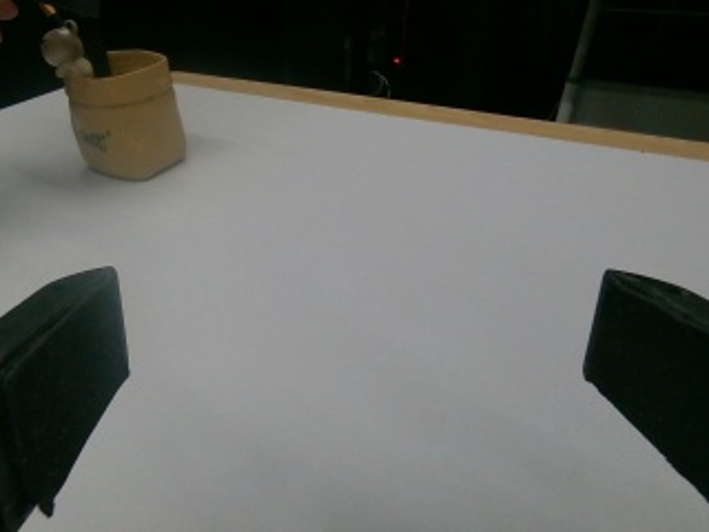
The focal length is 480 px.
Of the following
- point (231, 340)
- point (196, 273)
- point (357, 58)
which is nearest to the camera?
point (231, 340)

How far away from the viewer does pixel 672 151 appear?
1.335 ft

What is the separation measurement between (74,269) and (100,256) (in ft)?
0.05

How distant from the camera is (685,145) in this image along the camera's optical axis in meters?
0.42

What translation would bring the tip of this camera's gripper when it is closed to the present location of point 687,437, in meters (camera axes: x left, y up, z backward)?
(-0.051, -0.019, 0.036)

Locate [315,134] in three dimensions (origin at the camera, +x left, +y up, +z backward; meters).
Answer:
(0.034, 0.113, -0.411)

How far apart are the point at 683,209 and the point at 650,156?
0.248 ft

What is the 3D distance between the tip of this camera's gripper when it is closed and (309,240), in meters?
0.17

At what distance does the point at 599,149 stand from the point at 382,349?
0.26 m

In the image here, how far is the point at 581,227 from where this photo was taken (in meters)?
0.29

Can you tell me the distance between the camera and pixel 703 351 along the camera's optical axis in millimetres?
73

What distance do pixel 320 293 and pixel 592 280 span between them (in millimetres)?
136

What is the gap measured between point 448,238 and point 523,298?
60 mm

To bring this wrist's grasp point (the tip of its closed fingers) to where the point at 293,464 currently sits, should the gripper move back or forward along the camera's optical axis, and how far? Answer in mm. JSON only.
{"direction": "forward", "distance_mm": 56}

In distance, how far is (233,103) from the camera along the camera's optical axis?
478 millimetres

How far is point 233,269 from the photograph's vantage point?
259 millimetres

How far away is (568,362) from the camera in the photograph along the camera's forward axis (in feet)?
0.68

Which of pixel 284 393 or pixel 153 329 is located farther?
pixel 153 329

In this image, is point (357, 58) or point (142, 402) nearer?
point (142, 402)

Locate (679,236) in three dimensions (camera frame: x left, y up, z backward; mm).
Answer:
(-177, 16, -280)

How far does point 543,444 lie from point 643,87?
1545 millimetres

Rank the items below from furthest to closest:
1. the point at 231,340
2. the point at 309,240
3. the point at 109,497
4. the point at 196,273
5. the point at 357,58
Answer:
1. the point at 357,58
2. the point at 309,240
3. the point at 196,273
4. the point at 231,340
5. the point at 109,497

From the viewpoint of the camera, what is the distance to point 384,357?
8.25 inches

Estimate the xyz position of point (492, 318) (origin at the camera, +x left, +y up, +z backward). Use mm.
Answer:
(-63, -24, -229)

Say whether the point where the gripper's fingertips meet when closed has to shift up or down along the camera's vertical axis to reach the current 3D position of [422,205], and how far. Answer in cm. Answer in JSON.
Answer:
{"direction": "up", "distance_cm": 4.5}

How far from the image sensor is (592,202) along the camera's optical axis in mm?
311

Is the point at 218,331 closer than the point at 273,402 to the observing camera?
No
